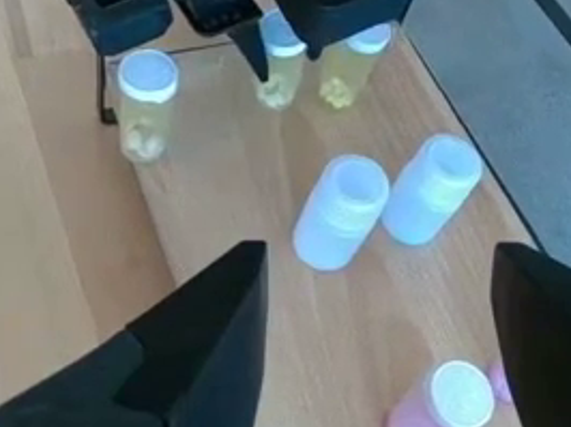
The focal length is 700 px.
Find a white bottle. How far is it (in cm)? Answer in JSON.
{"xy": [438, 177], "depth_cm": 33.3}
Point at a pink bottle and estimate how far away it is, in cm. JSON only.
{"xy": [445, 410], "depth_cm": 26.6}
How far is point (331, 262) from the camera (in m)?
0.35
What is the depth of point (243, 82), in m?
0.41
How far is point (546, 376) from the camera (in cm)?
8.6
